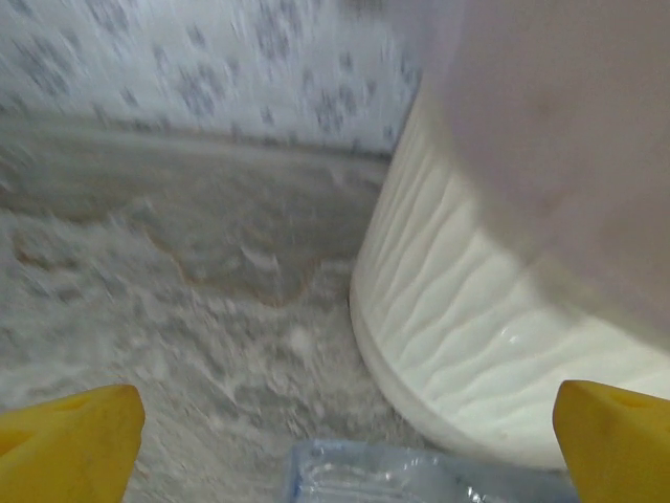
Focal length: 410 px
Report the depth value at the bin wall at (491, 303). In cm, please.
13.9 cm.
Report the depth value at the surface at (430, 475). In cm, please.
25.2 cm.
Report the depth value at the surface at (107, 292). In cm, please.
26.7 cm.
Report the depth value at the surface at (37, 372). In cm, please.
23.3 cm.
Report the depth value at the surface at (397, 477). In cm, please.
24.8 cm.
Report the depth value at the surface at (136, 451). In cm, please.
9.2 cm.
